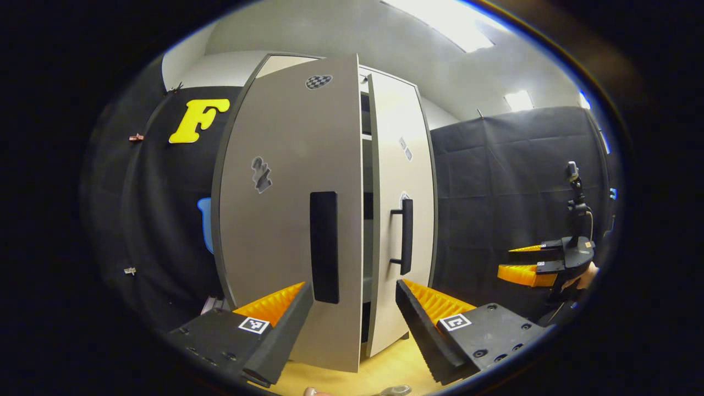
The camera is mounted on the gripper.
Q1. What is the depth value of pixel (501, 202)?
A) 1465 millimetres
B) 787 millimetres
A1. B

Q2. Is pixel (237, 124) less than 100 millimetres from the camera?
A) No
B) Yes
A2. A

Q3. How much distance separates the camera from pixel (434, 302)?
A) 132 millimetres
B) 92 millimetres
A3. B

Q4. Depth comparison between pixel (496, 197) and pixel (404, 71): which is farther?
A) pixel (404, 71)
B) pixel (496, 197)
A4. A

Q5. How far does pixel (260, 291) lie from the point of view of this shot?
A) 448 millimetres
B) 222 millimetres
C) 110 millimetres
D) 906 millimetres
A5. B

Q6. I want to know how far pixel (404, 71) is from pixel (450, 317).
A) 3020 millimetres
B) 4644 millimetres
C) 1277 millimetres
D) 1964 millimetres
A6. D

